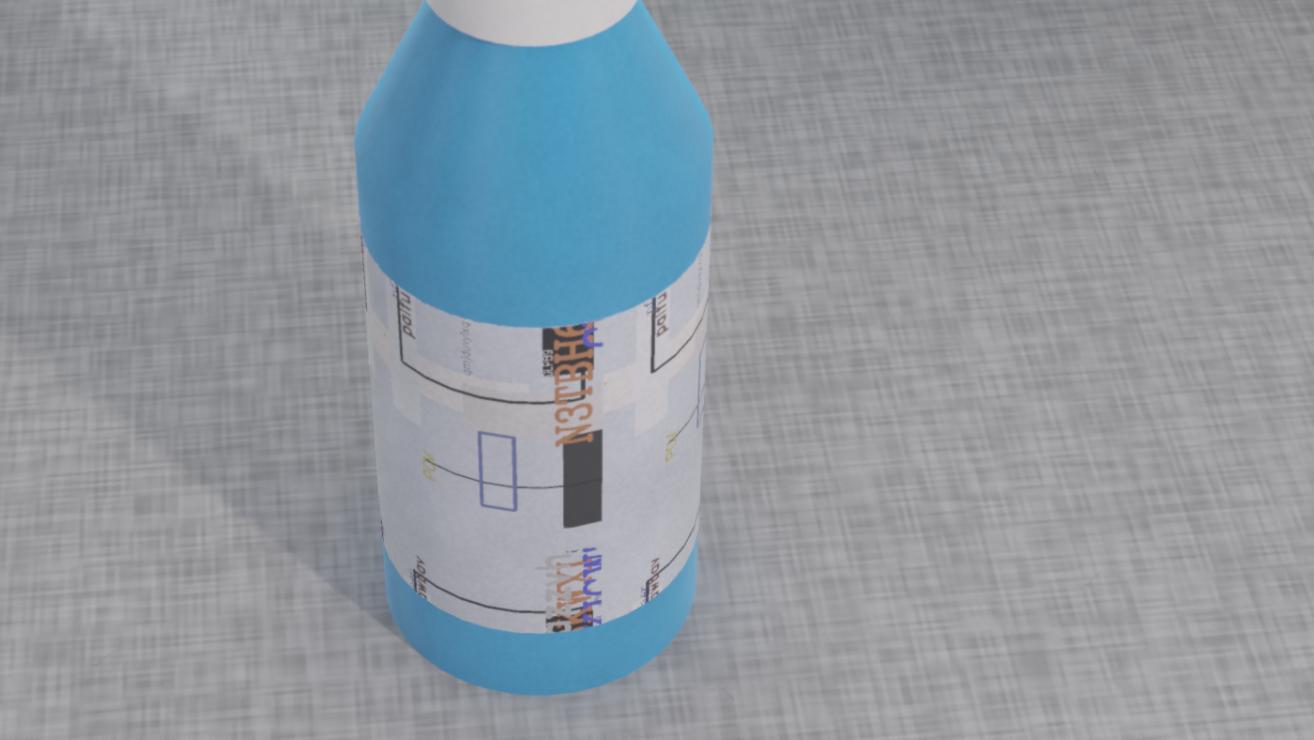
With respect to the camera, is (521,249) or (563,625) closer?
(521,249)

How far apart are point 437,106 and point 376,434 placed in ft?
0.23

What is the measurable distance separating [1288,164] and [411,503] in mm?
206

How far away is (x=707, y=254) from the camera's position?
418mm

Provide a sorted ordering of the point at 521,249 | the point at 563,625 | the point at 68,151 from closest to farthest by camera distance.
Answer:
the point at 521,249 → the point at 563,625 → the point at 68,151

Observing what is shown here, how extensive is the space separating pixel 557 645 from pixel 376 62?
6.59 inches

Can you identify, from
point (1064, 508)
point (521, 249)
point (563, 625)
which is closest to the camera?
point (521, 249)

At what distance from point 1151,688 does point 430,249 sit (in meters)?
0.14

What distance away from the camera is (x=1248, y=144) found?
21.98 inches

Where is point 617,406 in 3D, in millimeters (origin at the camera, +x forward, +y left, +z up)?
(415, 6, -5)

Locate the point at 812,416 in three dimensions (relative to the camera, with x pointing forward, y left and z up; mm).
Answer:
(502, -27, -8)

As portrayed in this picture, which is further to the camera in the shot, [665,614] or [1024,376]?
[1024,376]

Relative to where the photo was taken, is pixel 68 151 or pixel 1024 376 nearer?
pixel 1024 376

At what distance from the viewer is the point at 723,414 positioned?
502mm

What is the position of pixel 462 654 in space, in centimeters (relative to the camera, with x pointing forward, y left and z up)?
(45.2, 3.1, -4.5)

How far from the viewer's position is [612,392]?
1.354 ft

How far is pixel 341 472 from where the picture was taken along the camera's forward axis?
19.28 inches

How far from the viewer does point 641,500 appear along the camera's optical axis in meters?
0.43

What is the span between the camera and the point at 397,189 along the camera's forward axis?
15.59 inches

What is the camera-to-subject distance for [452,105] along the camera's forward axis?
1.272 feet

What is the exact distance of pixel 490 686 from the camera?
45.5cm

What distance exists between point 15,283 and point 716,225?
12.9cm

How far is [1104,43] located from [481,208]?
8.93 inches
